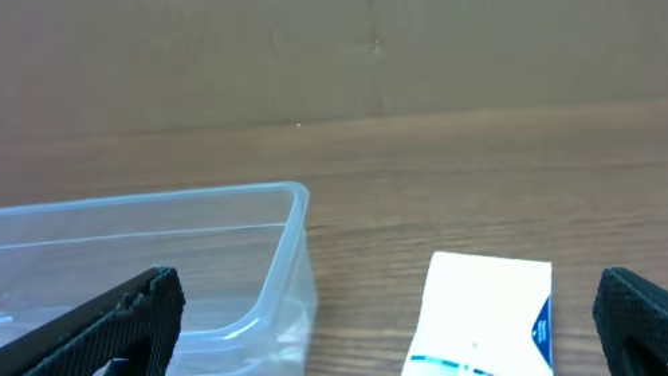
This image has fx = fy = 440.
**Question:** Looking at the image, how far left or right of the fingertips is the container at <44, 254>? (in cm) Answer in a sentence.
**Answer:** Compared with the fingertips, the container at <44, 254> sits off to the side by 30.3 centimeters left.

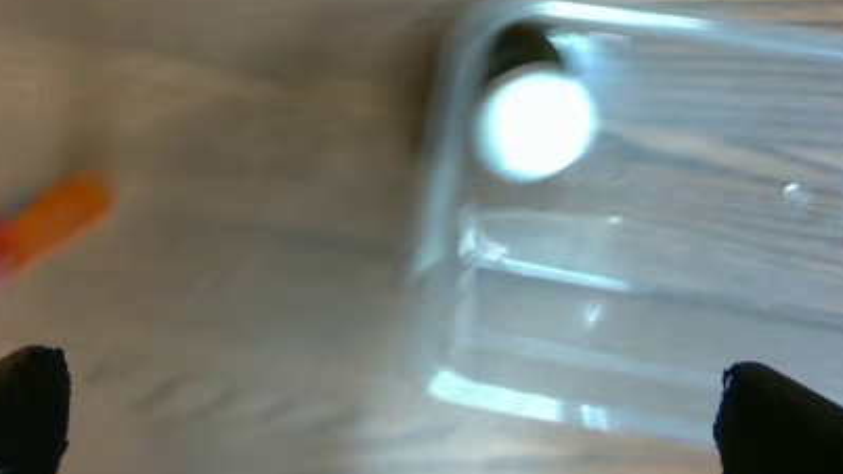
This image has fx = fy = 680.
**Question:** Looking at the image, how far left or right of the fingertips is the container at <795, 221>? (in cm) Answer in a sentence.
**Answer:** Compared with the fingertips, the container at <795, 221> sits off to the side by 17.8 centimeters right.

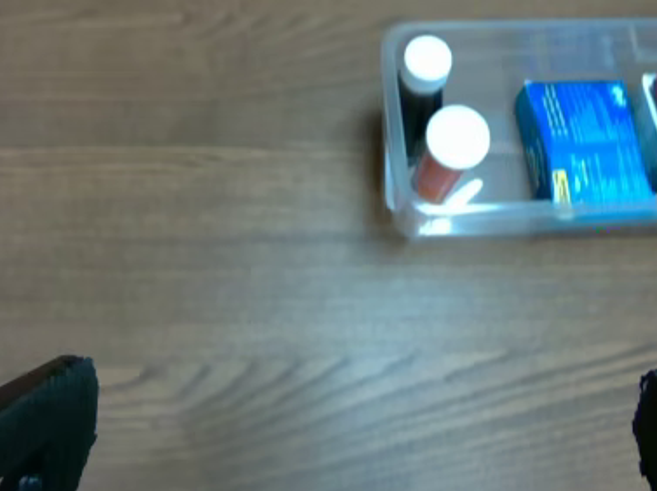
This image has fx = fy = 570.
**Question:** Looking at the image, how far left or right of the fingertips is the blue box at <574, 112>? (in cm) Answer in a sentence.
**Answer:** Compared with the fingertips, the blue box at <574, 112> sits off to the side by 15.9 centimeters right.

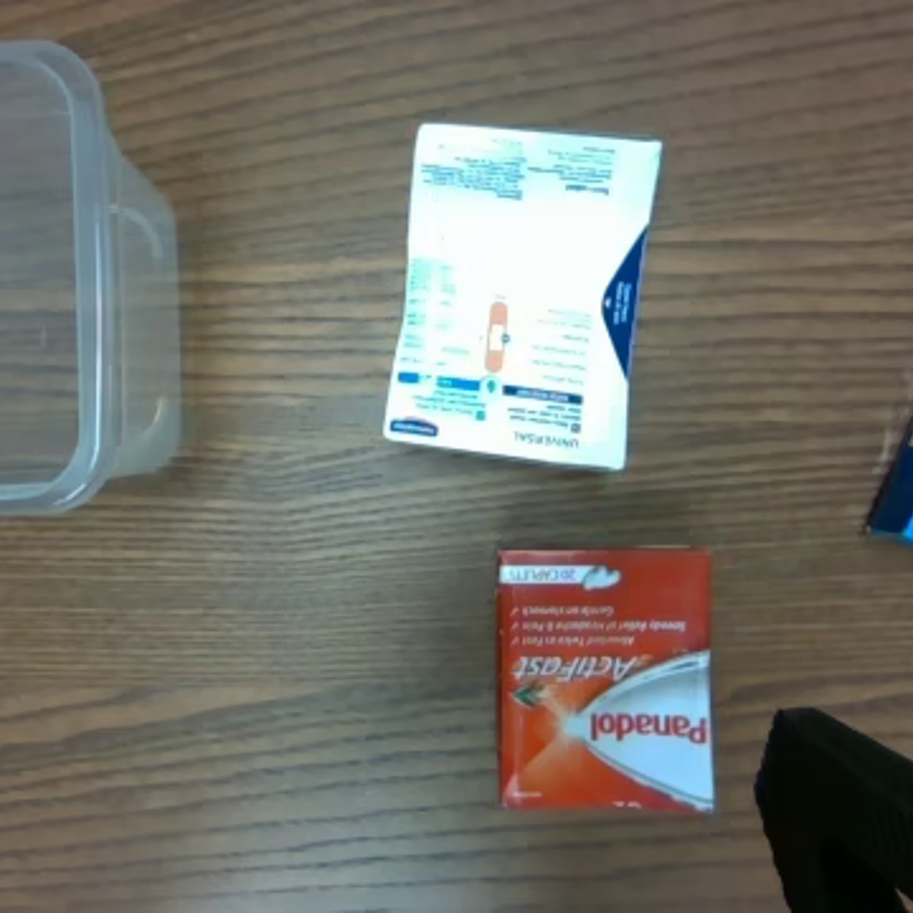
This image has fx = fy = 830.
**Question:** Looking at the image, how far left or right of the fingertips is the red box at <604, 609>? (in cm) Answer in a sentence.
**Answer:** Compared with the fingertips, the red box at <604, 609> sits off to the side by 8.1 centimeters right.

